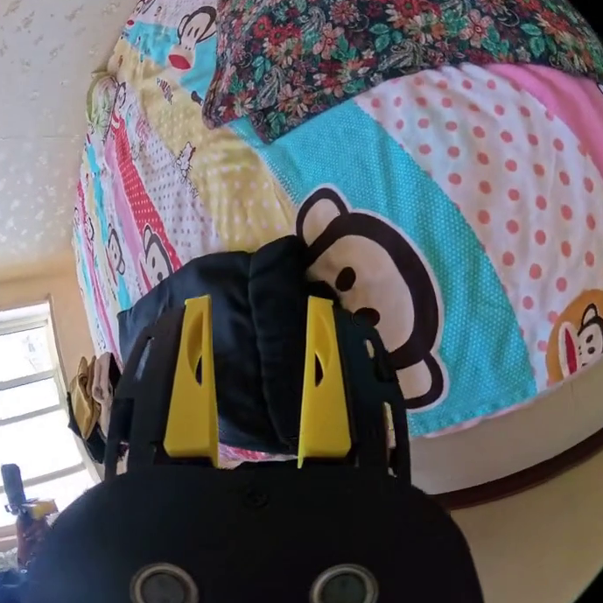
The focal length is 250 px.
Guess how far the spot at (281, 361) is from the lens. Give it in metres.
It's about 0.158 metres away.
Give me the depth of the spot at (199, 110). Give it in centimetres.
21.6 centimetres or so.
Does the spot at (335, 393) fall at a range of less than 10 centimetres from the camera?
yep
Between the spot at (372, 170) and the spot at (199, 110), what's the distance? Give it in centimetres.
My estimate is 22.4 centimetres.
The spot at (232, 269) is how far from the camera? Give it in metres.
Roughly 0.200 metres from the viewpoint.
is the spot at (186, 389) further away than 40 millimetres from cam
yep
